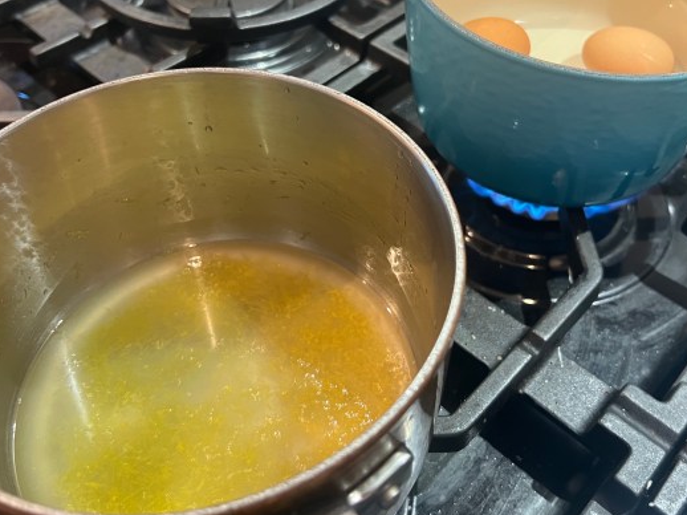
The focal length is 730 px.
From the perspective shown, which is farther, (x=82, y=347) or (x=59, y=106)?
(x=82, y=347)

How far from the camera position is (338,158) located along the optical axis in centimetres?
43

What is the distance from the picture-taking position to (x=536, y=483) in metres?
0.41

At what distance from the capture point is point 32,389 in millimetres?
453

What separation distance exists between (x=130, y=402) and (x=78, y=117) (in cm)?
17

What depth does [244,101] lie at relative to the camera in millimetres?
429

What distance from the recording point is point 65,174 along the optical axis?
1.43ft

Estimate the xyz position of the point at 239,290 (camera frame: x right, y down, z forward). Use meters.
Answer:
(-0.07, 0.02, 0.50)

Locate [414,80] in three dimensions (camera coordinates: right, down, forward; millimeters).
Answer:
(46, -115, 467)

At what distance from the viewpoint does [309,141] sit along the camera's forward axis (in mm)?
435

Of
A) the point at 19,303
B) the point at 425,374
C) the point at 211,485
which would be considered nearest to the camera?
the point at 425,374

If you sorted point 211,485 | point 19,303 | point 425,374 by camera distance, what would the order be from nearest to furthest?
point 425,374, point 211,485, point 19,303

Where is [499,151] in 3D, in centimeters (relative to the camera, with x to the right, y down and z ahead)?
(9, -6, 43)

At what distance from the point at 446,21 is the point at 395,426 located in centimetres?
24

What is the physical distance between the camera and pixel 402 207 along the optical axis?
40 cm

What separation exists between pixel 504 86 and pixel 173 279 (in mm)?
262

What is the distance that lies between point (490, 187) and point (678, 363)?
0.52 ft

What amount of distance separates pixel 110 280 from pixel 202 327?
0.08m

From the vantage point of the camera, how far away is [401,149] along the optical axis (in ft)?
1.17

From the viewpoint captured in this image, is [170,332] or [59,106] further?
[170,332]

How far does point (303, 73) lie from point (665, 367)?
331 mm

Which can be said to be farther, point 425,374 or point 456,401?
point 456,401

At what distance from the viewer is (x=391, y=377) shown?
0.44 metres
